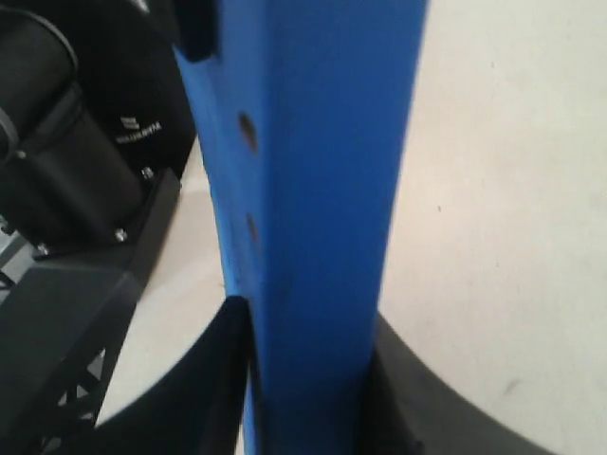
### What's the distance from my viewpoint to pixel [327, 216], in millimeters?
67 millimeters.

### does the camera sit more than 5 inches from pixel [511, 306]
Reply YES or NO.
YES.

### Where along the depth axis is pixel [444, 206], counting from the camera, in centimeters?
30.2 centimeters.

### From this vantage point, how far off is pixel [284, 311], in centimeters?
7.5 centimeters.

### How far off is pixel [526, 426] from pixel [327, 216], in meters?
0.191 meters.

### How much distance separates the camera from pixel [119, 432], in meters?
0.064 meters.

